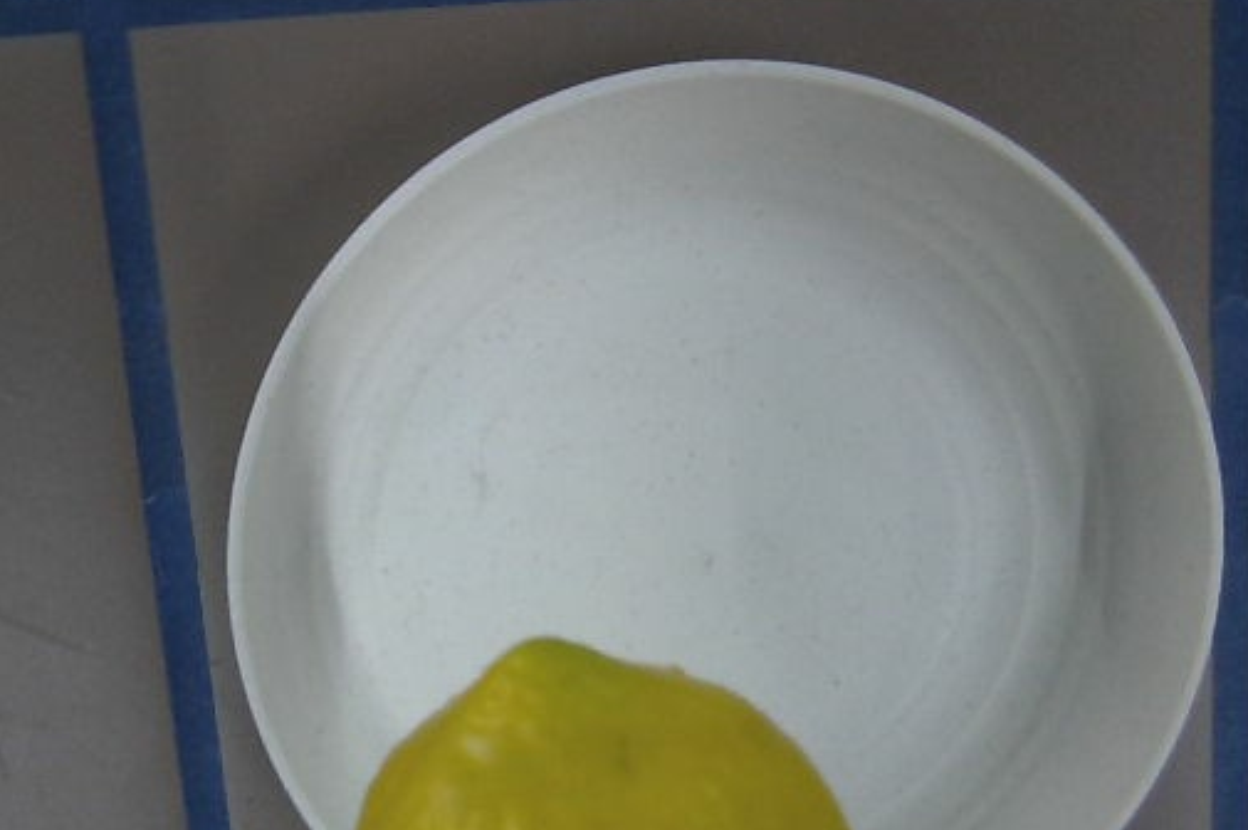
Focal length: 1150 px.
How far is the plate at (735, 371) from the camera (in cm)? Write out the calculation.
Actual span: about 19.5 cm
Edges: (252, 406), (1220, 563)
Apparent span = sqrt((1220 - 252)^2 + (563 - 406)^2) = 981 px
Depth = focal length * actual span / apparent span = 1150 * 19.5 / 981 = 22.9 cm
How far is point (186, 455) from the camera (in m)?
0.251
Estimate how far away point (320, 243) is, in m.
0.243
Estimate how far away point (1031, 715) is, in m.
0.254
